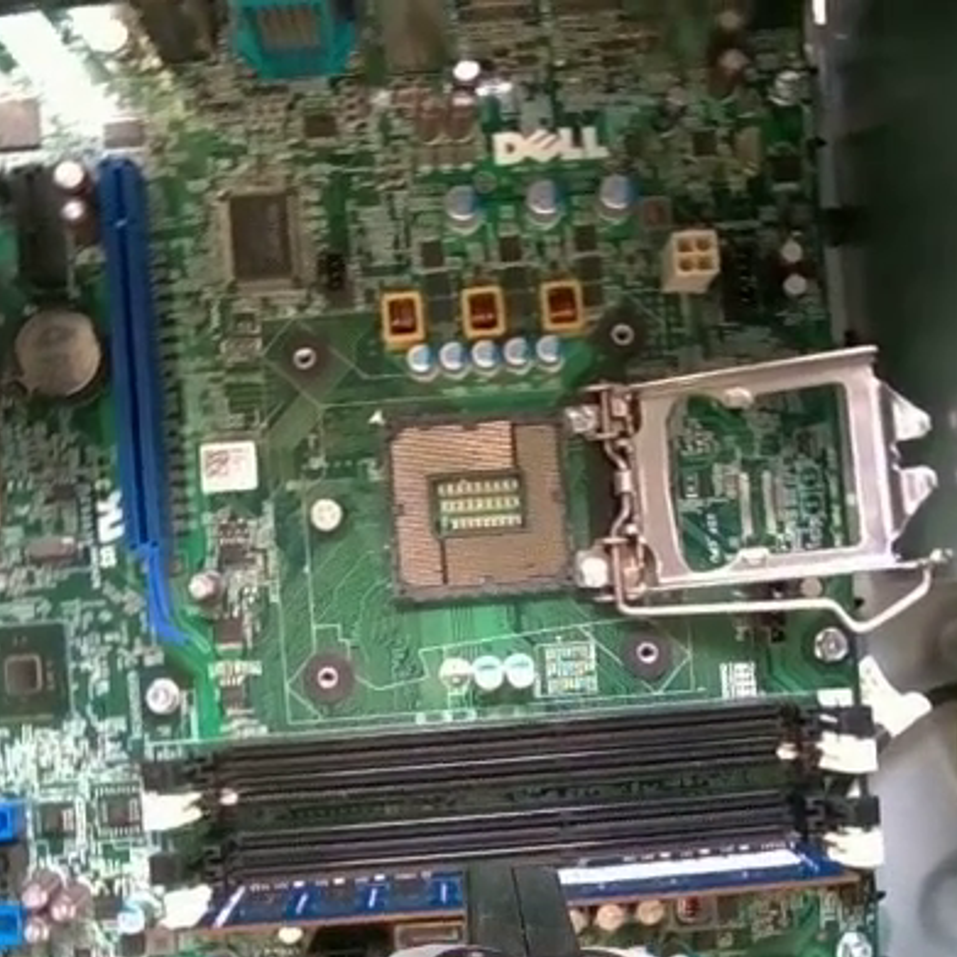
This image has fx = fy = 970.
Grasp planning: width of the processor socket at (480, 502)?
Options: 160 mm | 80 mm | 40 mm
40 mm
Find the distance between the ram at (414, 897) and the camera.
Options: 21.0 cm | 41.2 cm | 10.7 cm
21.0 cm
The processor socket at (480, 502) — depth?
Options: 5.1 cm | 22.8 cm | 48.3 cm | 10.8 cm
22.8 cm
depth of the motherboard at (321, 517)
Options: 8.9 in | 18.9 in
8.9 in
